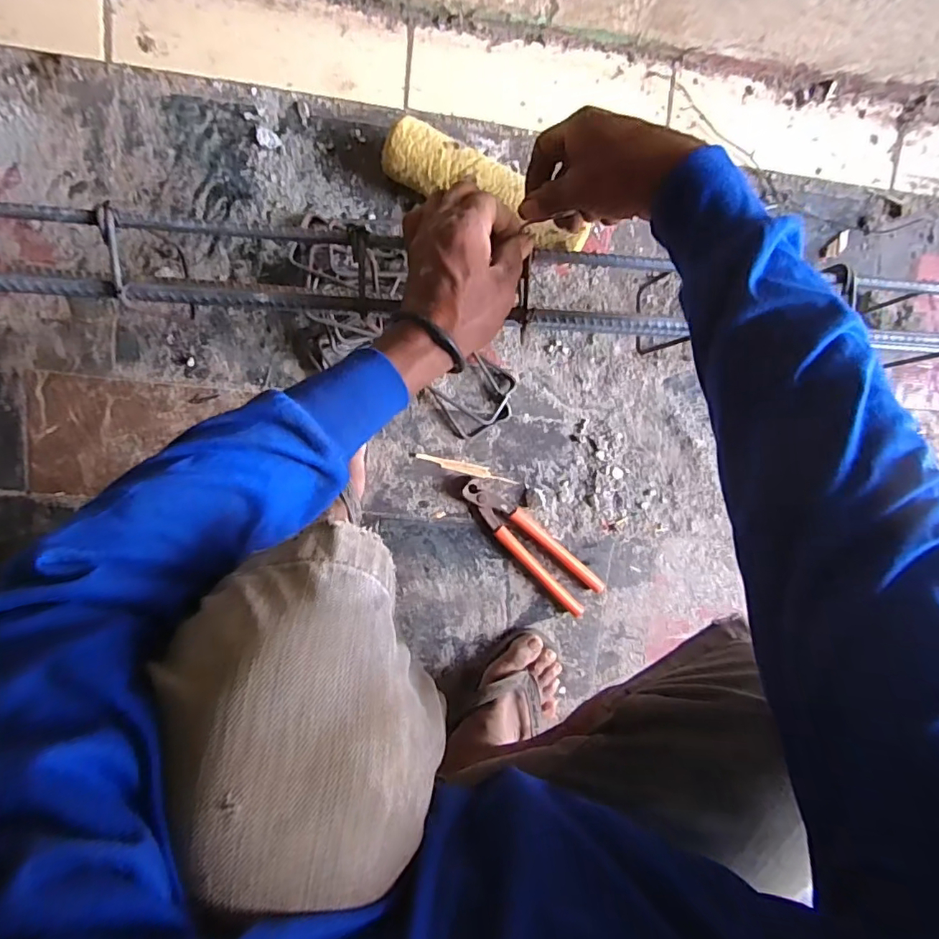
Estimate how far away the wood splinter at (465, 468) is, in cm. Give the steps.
Edge pixels: (413, 456), (518, 482)
Actual size across the view ~ 13.1 cm
Size in pixels = sqrt((518 - 413)**2 + (482 - 456)**2) = 108 px
Focal length ~ 530 px
Distance from the camera = focal length * actual size / size in pixels = 530 * 13.1 / 108 = 64.3 cm
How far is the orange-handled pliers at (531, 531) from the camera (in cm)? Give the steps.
Edge pixels: (462, 487), (584, 610)
Actual size across the view ~ 21.4 cm
Size in pixels = sqrt((584 - 462)**2 + (610 - 487)**2) = 173 px
Distance from the camera = focal length * actual size / size in pixels = 530 * 21.4 / 173 = 65.6 cm
